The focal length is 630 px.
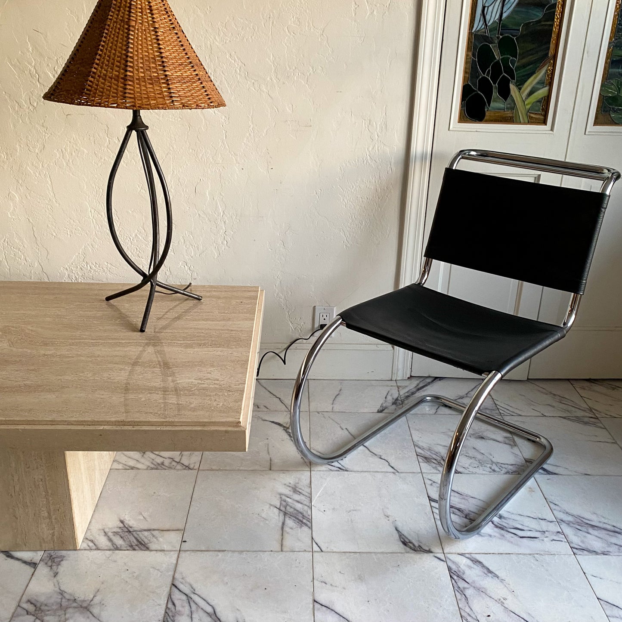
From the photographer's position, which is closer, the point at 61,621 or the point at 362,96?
the point at 61,621

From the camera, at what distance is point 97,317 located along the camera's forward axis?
5.62ft

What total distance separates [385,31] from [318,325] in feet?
3.15

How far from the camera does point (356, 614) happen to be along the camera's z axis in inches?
53.2

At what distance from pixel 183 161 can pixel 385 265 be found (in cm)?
74

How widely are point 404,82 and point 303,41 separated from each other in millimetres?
327

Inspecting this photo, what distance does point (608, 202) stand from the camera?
6.56 feet

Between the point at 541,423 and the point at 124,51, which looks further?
the point at 541,423

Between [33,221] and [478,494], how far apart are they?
5.22ft

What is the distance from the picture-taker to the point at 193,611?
1.35 meters

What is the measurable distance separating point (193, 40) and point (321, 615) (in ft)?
5.12

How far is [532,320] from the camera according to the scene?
1761 mm

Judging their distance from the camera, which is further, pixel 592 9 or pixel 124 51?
pixel 592 9

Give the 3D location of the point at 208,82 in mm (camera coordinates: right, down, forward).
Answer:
(-238, -532, 1453)

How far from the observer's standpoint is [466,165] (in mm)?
2041

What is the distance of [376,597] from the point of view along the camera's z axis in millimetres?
1394

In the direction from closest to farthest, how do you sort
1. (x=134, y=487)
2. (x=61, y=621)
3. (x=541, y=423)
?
(x=61, y=621) < (x=134, y=487) < (x=541, y=423)

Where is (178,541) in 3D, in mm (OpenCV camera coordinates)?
(-325, 564, 1531)

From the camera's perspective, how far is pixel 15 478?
1434mm

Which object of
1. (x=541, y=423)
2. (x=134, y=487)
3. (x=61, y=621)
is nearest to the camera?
(x=61, y=621)

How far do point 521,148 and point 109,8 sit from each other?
129cm

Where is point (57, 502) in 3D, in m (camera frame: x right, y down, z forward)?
(-0.59, 0.45, 1.45)

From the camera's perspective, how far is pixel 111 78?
1.33 metres
